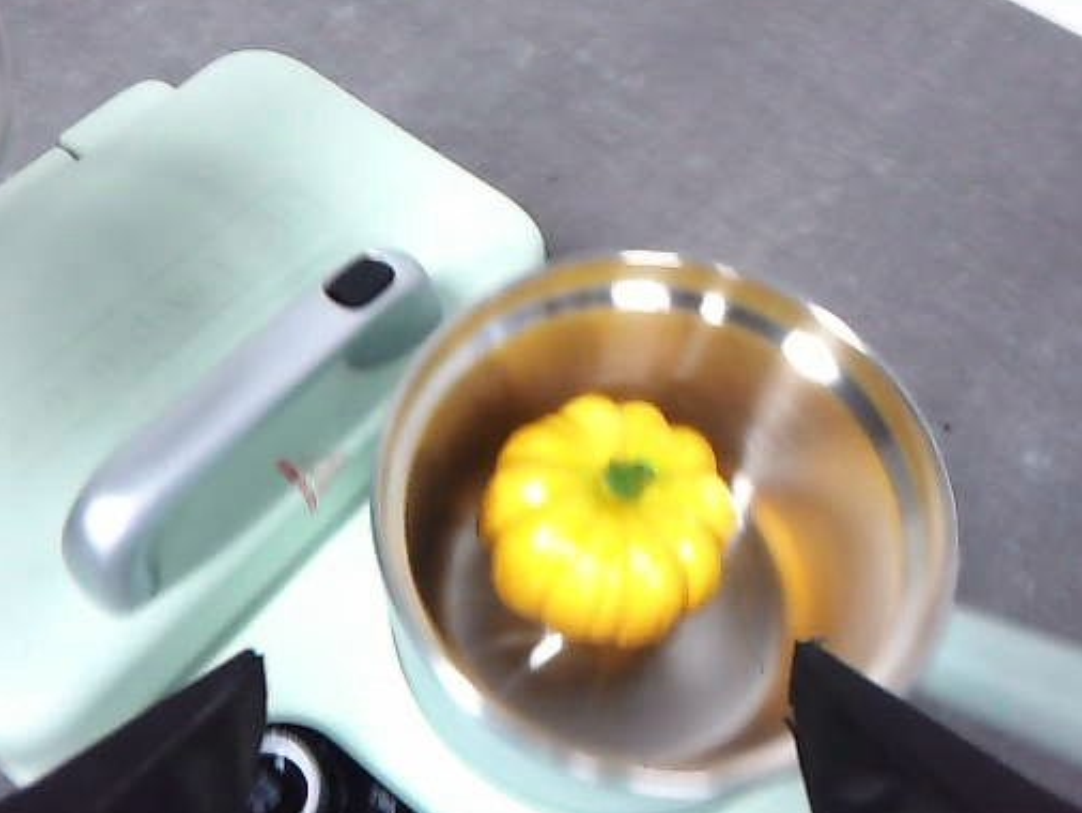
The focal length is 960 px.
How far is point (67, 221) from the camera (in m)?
0.350
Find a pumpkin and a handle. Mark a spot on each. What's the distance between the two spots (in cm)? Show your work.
Pumpkin: at (608, 516), depth: about 29.2 cm
Handle: at (229, 439), depth: about 27.5 cm
Gap across the image: about 11.2 cm
Depth gap = 29.2 - 27.5 = 1.7 cm
Straight-line distance = sqrt(gap across the image^2 + depth gap^2) = sqrt(11.2^2 + 1.7^2) = 11.3 cm
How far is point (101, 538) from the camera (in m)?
0.264
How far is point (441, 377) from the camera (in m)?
0.279
